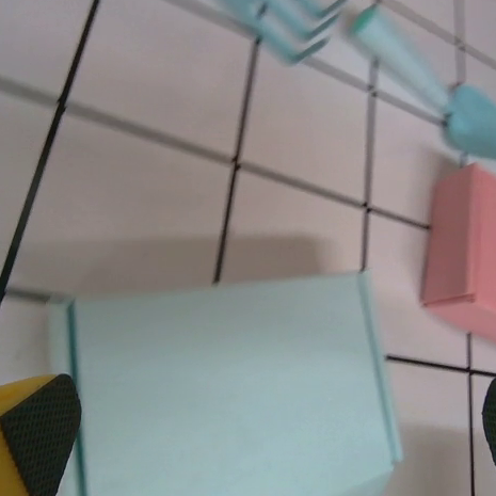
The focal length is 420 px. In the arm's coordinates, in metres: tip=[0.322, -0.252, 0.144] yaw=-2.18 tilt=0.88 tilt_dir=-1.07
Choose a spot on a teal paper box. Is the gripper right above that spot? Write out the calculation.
Teal paper box: at (223, 389)
Spot straight below the gripper: (171, 384)
Error right in the image ≈ 0.023 m
Error up in the image ≈ -0.002 m
Image right, in the arm's axes = (cos(yaw), sin(yaw)) = (cos(-2.18), sin(-2.18)) = (-0.572, -0.820)
Image up, in the arm's axes = (-sin(yaw), cos(yaw)) = (0.820, -0.572)
Move = error right × image right + error up × image up = 0.023 × (-0.572, -0.820) + (-0.002) × (0.820, -0.572) = (-0.015, -0.018) m
Target = tip + move = (0.322, -0.252) + (-0.015, -0.018) = (0.307, -0.270) m
Distance to move = √((-0.015)² + (-0.018)²) = 0.023 m
Lined up (within 0.02 m)? 0.023 ≥ 0.02, so no
